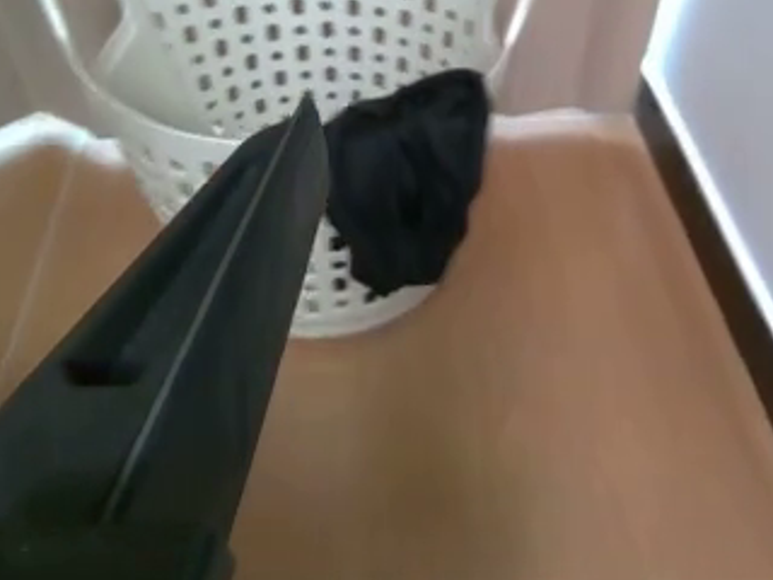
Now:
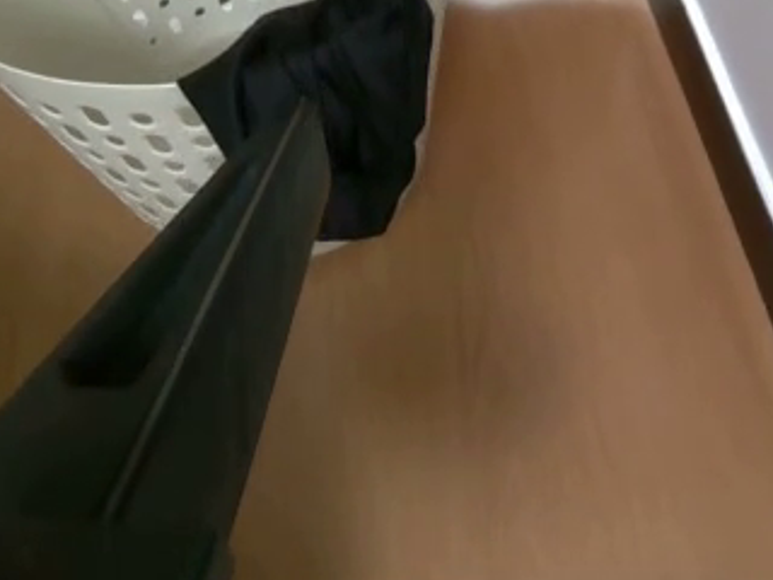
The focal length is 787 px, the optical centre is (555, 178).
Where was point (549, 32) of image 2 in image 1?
[560, 163]
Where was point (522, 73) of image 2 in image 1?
[537, 195]
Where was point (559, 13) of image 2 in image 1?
[568, 148]
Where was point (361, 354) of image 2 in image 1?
[391, 421]
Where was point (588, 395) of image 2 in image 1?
[597, 465]
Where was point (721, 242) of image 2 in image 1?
[713, 339]
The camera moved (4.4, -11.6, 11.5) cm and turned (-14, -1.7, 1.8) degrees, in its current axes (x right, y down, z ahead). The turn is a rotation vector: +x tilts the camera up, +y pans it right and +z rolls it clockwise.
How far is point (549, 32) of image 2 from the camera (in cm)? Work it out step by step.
In image 1: (560, 163)
Lens distortion: small
Without the rotation = (560, 163) rotated by (14, 1.7, -1.8) degrees = (580, -35)
Parallax in y = -35 - 32 = -67 px
Pixels from centre = -35 - 178 = -213 px
Depth = (focal length * move down - pixels from centre * move ahead) / parallax = (787 * (-11.6) - (-213) * 11.5) / (-67) = (-9129.2 - (-2449.5)) / (-67) = -6679.7 / (-67) = 99.7 cm
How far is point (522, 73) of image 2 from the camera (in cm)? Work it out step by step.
In image 1: (537, 195)
Lens distortion: small
Without the rotation = (537, 195) rotated by (14, 1.7, -1.8) degrees = (558, 0)
Parallax in y = 0 - 73 = -73 px
Pixels from centre = 0 - 178 = -178 px
Depth = (focal length * move down - pixels from centre * move ahead) / parallax = (787 * (-11.6) - (-178) * 11.5) / (-73) = (-9129.2 - (-2047)) / (-73) = -7082.2 / (-73) = 97.0 cm
